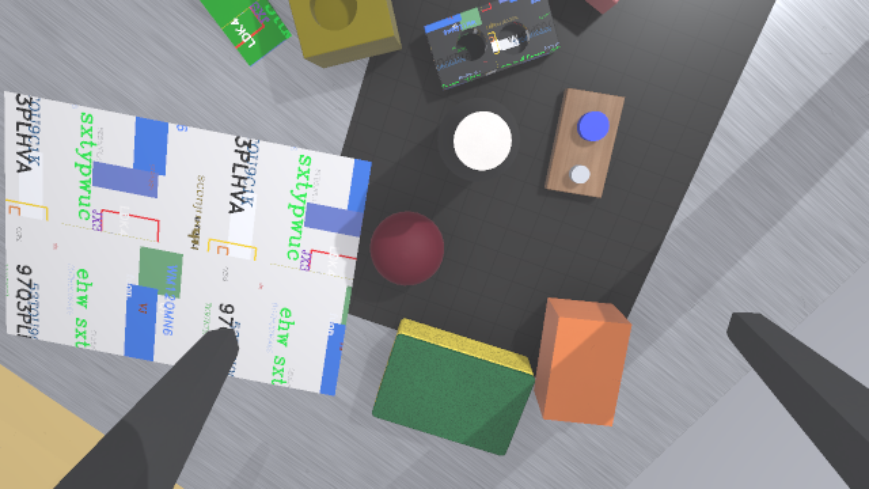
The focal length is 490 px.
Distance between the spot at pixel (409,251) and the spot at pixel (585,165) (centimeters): 15
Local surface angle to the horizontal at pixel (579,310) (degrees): 90
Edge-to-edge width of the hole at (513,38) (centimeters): 2
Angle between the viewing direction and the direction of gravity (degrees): 13
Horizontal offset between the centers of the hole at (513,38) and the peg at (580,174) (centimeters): 11
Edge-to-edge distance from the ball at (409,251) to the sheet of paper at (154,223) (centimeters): 2
